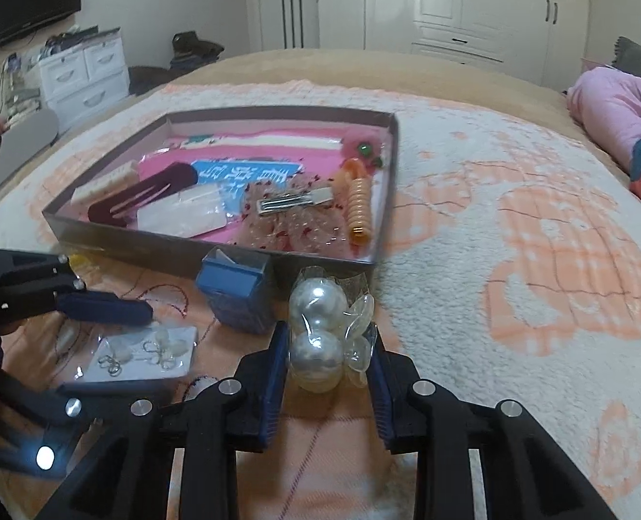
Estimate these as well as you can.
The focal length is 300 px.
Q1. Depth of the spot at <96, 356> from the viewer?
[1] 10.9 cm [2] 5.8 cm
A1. 1

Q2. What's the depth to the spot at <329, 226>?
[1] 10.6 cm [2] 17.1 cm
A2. 2

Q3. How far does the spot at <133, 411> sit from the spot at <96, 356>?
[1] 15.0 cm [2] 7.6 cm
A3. 2

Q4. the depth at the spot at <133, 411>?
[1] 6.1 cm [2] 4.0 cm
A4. 1

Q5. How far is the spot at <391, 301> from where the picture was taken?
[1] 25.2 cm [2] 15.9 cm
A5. 2

